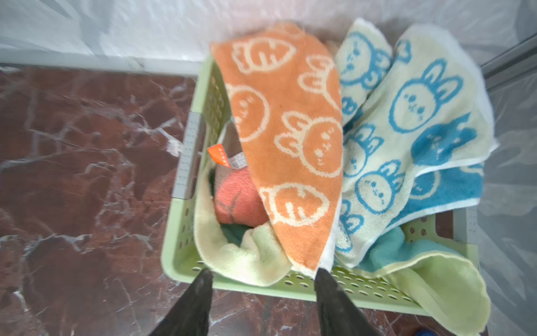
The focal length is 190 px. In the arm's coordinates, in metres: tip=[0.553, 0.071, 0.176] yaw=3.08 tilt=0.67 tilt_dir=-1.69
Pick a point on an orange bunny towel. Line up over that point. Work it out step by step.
Orange bunny towel: pixel (290, 131)
Where the gripper would land: (256, 253)
Gap right in the image ≈ 0.030 m
Gap up in the image ≈ 0.096 m
Image right, in the arm's axes = (cos(yaw), sin(yaw)) = (cos(3.08), sin(3.08)) = (-0.998, 0.062)
Image up, in the arm's axes = (-sin(yaw), cos(yaw)) = (-0.062, -0.998)
Move = gap right × image right + gap up × image up = 0.030 × (-0.998, 0.062) + 0.096 × (-0.062, -0.998) = (-0.036, -0.094) m
Target = tip + move = (0.553, 0.071) + (-0.036, -0.094) = (0.517, -0.023) m
Length of the move = √((-0.036)² + (-0.094)²) = 0.101 m
Lined up to begin with (within 0.02 m)? 0.101 ≥ 0.02, so no
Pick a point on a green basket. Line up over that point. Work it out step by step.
Green basket: pixel (179, 232)
Where the gripper would land: (256, 253)
Gap right in the image ≈ -0.069 m
Gap up in the image ≈ 0.013 m
Image right, in the arm's axes = (cos(yaw), sin(yaw)) = (cos(3.08), sin(3.08)) = (-0.998, 0.062)
Image up, in the arm's axes = (-sin(yaw), cos(yaw)) = (-0.062, -0.998)
Move = gap right × image right + gap up × image up = -0.069 × (-0.998, 0.062) + 0.013 × (-0.062, -0.998) = (0.068, -0.017) m
Target = tip + move = (0.553, 0.071) + (0.068, -0.017) = (0.621, 0.054) m
Length of the move = √(0.068² + (-0.017)²) = 0.070 m
Lined up to begin with (within 0.02 m)? 0.070 ≥ 0.02, so no
